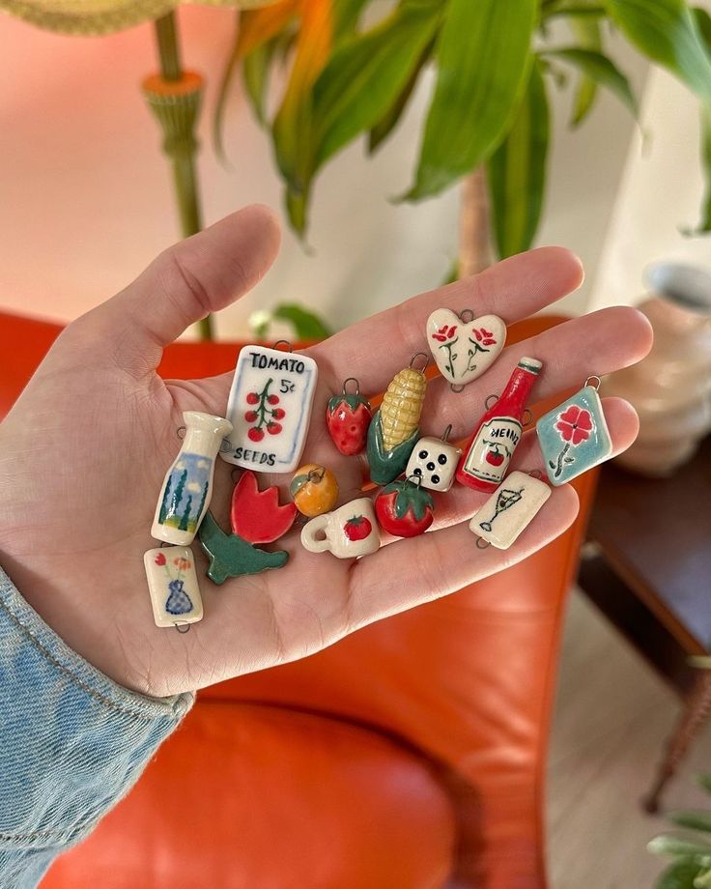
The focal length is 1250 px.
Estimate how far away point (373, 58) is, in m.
0.398
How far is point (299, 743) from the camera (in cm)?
39.1
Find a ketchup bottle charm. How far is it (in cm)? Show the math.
Pixel: (498, 432)
Edge pixels: (471, 487), (533, 358)
Size in the image = sqrt((533 - 471)^2 + (487 - 358)^2) = 143 px
True size: about 3.9 cm
Depth = focal length * true size / size in the image = 1250 * 3.9 / 143 = 34.1 cm
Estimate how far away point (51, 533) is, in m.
0.328
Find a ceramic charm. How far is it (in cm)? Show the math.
Pixel: (189, 479)
Edge pixels: (169, 542), (210, 414)
Size in the image = sqrt((210 - 169)^2 + (542 - 414)^2) = 134 px
True size: about 3.6 cm
Depth = focal length * true size / size in the image = 1250 * 3.6 / 134 = 33.6 cm
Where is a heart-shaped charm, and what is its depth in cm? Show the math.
Pixel: (464, 344)
Edge pixels: (428, 343), (502, 344)
Size in the image = sqrt((502 - 428)^2 + (344 - 343)^2) = 74 px
True size: about 2.1 cm
Depth = focal length * true size / size in the image = 1250 * 2.1 / 74 = 35.5 cm
